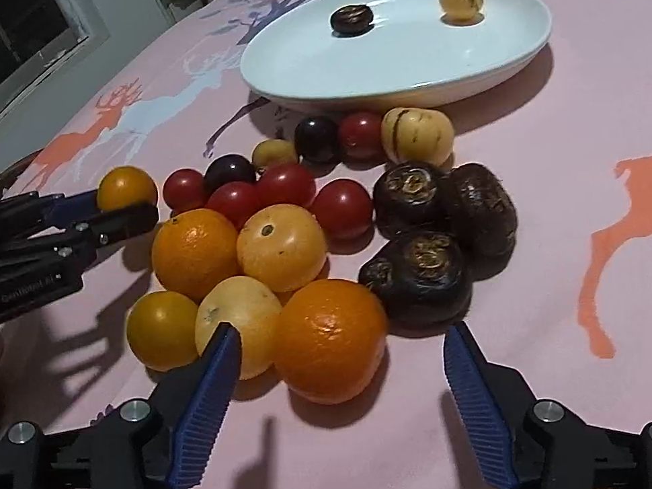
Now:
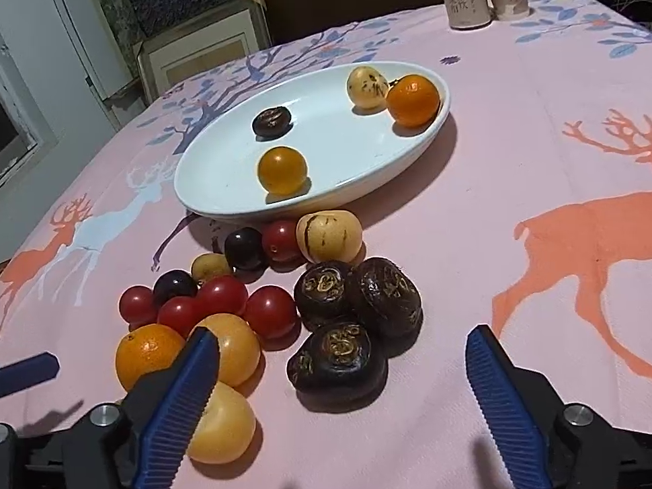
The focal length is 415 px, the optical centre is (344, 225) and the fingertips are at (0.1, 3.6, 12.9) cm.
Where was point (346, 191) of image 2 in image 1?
[437, 92]
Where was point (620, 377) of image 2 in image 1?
out of view
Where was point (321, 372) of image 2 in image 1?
[402, 284]
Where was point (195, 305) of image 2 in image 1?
[254, 193]
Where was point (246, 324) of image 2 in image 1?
[314, 219]
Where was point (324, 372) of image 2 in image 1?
[406, 284]
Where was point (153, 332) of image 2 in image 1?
[202, 217]
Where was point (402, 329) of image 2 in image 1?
[499, 249]
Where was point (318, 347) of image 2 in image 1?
[400, 255]
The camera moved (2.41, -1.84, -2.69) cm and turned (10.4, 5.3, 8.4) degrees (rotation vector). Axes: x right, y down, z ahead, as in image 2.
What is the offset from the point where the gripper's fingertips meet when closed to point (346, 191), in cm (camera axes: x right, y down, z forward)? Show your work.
In image 1: (437, 92)
Lens distortion: too large to triangulate
Depth ≈ 26.4 cm
Right of the camera = (x - centre x) · depth / focal length = (346 - 344) · 26.4 / 415 = 0.1 cm
Down from the camera = (y - centre y) · depth / focal length = (191 - 225) · 26.4 / 415 = -2.2 cm
From the fingertips = (right, down, depth) - fingertips = (0.1, -2.2, 26.4) - (0.1, 3.6, 12.9) = (0.0, -5.8, 13.5) cm
Would closing now pinch that exact spot? no
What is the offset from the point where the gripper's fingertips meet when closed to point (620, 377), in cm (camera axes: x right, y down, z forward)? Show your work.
In image 1: out of view, so can't triangulate
Depth ≈ 14.5 cm
Right of the camera ≈ 12.2 cm
Down from the camera ≈ 6.7 cm
From the fingertips = (right, down, depth) - fingertips = (12.2, 6.7, 14.5) - (0.1, 3.6, 12.9) = (12.1, 3.1, 1.6) cm
Would closing now pinch that exact spot? no
